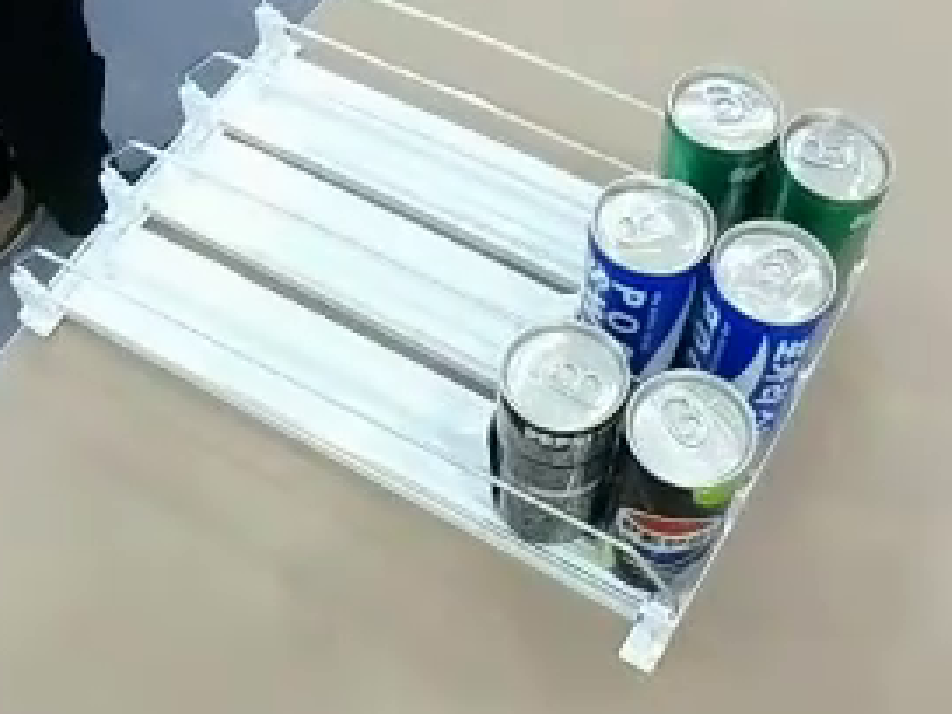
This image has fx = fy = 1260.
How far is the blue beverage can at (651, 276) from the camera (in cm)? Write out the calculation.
Actual size ≈ 4.5 cm
Edge pixels: (590, 256), (693, 291)
Size in the image = sqrt((693 - 590)^2 + (291 - 256)^2) = 109 px
Depth = focal length * actual size / size in the image = 1260 * 4.5 / 109 = 52.0 cm
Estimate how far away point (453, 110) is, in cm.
71.1
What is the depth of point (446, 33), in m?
0.738
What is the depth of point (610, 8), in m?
0.740
